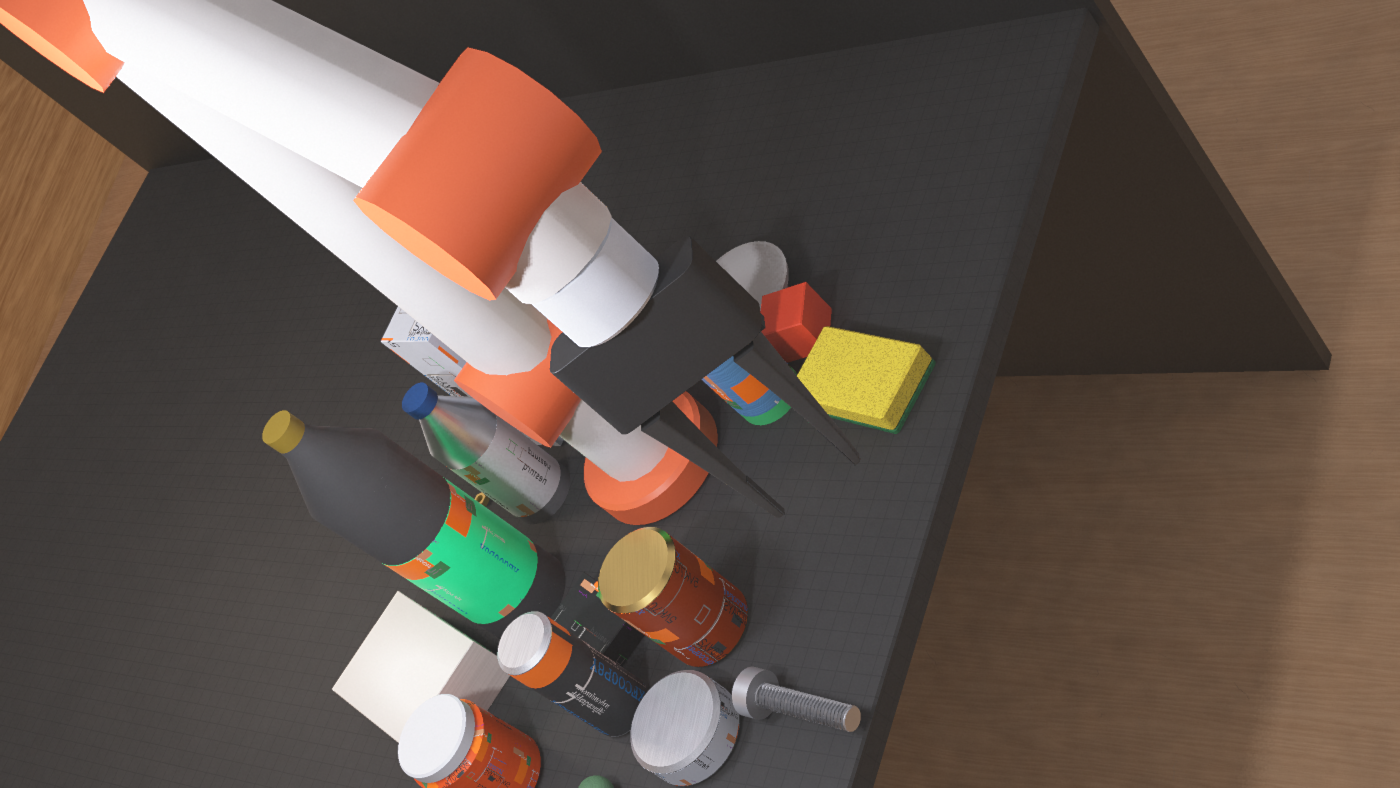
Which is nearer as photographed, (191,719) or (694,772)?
(694,772)

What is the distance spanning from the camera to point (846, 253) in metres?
1.543

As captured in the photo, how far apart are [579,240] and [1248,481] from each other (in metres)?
1.177

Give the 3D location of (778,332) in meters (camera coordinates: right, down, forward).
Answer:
(0.067, -0.053, 1.476)

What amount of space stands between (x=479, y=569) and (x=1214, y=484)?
2.968ft

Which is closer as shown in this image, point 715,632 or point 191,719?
point 715,632

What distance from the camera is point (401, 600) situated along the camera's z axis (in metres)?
1.560

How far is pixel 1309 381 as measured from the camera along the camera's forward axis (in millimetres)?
1934

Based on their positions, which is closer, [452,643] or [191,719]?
[452,643]

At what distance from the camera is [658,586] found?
130.6 cm

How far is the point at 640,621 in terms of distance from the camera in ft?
4.343

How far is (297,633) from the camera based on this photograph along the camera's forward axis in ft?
5.649

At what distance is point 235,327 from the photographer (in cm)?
211.8

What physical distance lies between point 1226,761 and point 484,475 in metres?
0.821

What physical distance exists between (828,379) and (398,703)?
1.525ft

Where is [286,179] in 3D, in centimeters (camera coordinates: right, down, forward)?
(-28.3, -14.7, 118.1)

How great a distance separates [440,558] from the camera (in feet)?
4.688

